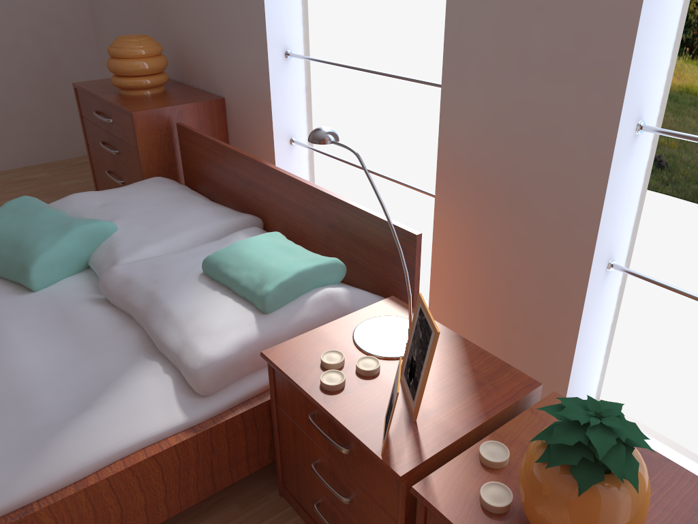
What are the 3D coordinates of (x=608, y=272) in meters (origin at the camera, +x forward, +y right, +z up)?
(1.47, 0.63, -0.03)

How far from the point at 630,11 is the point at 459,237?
73cm

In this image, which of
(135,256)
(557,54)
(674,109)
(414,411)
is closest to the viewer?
(414,411)

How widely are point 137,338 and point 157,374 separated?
193 millimetres

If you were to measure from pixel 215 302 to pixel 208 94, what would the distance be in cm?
147

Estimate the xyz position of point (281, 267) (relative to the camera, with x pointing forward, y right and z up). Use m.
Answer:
(1.52, -0.17, -0.01)

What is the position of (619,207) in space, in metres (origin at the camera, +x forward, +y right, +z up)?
(1.39, 0.62, 0.12)

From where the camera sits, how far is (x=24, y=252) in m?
1.78

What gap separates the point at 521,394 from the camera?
3.78ft

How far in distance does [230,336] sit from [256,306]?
4.4 inches

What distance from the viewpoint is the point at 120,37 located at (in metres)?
2.66

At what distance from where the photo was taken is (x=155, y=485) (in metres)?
1.25

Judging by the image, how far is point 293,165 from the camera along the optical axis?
2499mm

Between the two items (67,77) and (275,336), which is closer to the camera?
(275,336)

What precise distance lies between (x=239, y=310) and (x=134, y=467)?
17.0 inches

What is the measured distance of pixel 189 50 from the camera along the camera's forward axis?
277 centimetres

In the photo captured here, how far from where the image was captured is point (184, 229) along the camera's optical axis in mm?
1963

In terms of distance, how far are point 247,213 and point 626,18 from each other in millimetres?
1402

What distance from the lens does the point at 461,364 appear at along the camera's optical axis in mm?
1238

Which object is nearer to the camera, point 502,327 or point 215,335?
point 215,335

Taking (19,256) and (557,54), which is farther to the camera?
(19,256)

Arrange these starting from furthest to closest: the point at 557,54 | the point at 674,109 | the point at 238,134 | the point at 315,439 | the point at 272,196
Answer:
the point at 674,109 → the point at 238,134 → the point at 272,196 → the point at 557,54 → the point at 315,439

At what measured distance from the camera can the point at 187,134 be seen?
7.95 feet
